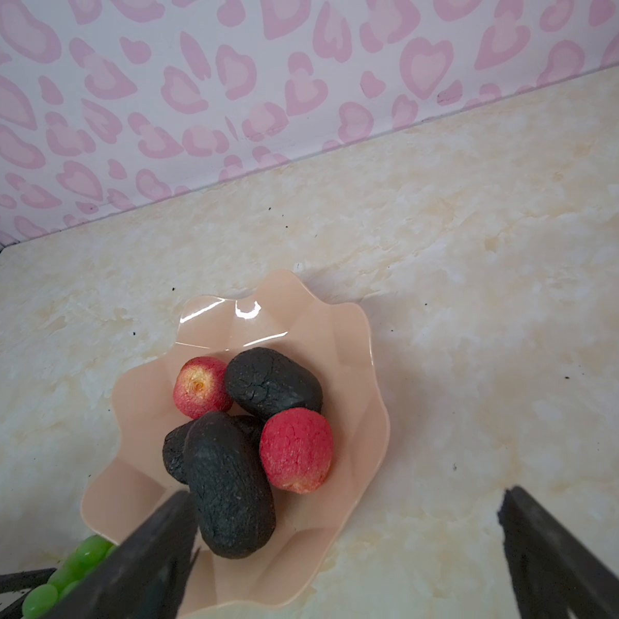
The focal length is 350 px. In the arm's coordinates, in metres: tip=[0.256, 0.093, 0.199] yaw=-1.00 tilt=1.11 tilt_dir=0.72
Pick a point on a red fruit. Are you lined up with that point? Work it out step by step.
Red fruit: at (298, 441)
Spot straight below the gripper: (423, 549)
Error right in the image ≈ -0.070 m
Error up in the image ≈ 0.057 m
Image right, in the arm's axes = (cos(yaw), sin(yaw)) = (cos(-1.00), sin(-1.00)) = (0.540, -0.841)
Image up, in the arm's axes = (-sin(yaw), cos(yaw)) = (0.841, 0.540)
Move = error right · image right + error up · image up = -0.070 · (0.540, -0.841) + 0.057 · (0.841, 0.540) = (0.010, 0.090) m
New position = tip + move = (0.256, 0.093) + (0.010, 0.090) = (0.266, 0.183) m
Distance to move = √(0.010² + 0.090²) = 0.091 m
Lined up (within 0.02 m)? 0.091 ≥ 0.02, so no
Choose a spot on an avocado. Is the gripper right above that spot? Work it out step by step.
Avocado: at (271, 385)
Spot straight below the gripper: (423, 549)
Error right in the image ≈ -0.104 m
Error up in the image ≈ 0.107 m
Image right, in the arm's axes = (cos(yaw), sin(yaw)) = (cos(-1.00), sin(-1.00)) = (0.540, -0.841)
Image up, in the arm's axes = (-sin(yaw), cos(yaw)) = (0.841, 0.540)
Move = error right · image right + error up · image up = -0.104 · (0.540, -0.841) + 0.107 · (0.841, 0.540) = (0.034, 0.145) m
New position = tip + move = (0.256, 0.093) + (0.034, 0.145) = (0.290, 0.238) m
Distance to move = √(0.034² + 0.145²) = 0.149 m
Lined up (within 0.02 m)? 0.149 ≥ 0.02, so no
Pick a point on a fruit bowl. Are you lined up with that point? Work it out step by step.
Fruit bowl: at (281, 319)
Spot straight below the gripper: (423, 549)
Error right in the image ≈ -0.110 m
Error up in the image ≈ 0.181 m
Image right, in the arm's axes = (cos(yaw), sin(yaw)) = (cos(-1.00), sin(-1.00)) = (0.540, -0.841)
Image up, in the arm's axes = (-sin(yaw), cos(yaw)) = (0.841, 0.540)
Move = error right · image right + error up · image up = -0.110 · (0.540, -0.841) + 0.181 · (0.841, 0.540) = (0.093, 0.190) m
New position = tip + move = (0.256, 0.093) + (0.093, 0.190) = (0.349, 0.283) m
Distance to move = √(0.093² + 0.190²) = 0.212 m
Lined up (within 0.02 m)? 0.212 ≥ 0.02, so no
